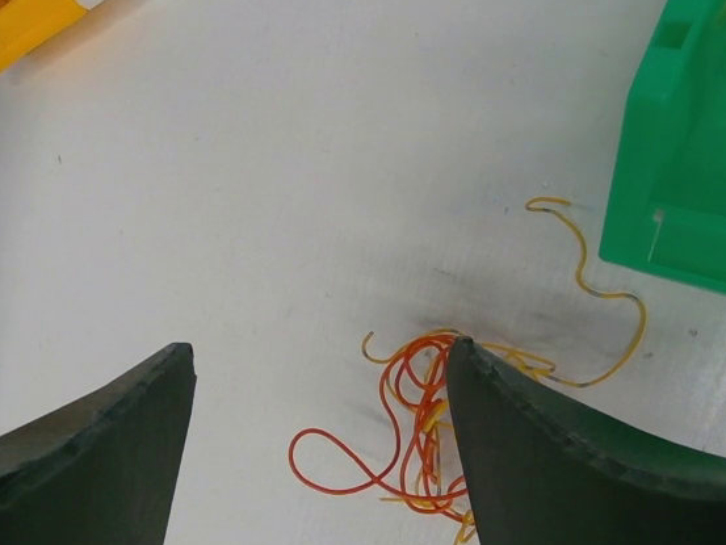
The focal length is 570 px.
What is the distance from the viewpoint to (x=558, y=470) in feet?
0.27

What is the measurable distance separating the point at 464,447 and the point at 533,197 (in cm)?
13.7

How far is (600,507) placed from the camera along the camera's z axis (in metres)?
0.07

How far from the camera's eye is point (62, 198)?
1.286 feet

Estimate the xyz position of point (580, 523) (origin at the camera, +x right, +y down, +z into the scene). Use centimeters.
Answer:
(2.8, 3.2, 7.4)

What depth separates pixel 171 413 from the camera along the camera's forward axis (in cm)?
12.2

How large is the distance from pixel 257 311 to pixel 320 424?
69 mm

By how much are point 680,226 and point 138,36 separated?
336mm

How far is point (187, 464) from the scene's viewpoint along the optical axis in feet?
1.06

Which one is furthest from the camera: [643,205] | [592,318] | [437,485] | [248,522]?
[248,522]

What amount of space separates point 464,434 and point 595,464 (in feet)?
0.20

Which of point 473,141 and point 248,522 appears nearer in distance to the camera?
point 473,141

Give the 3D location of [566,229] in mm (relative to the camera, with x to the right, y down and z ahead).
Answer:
(81, -17, 233)

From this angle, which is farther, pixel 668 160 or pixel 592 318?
pixel 592 318

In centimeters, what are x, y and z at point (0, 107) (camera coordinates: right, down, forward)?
(-29.3, -13.4, 43.9)

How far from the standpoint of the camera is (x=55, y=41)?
1.332 feet

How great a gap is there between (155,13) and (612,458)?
1.239ft

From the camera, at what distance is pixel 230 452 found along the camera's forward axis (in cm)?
30.7

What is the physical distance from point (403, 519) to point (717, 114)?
0.20 metres

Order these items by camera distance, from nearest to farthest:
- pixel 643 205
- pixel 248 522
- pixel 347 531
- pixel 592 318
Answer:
pixel 643 205 → pixel 592 318 → pixel 347 531 → pixel 248 522

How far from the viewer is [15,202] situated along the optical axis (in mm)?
421

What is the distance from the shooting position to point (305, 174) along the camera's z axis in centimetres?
29.4

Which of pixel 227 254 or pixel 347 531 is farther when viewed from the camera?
pixel 227 254
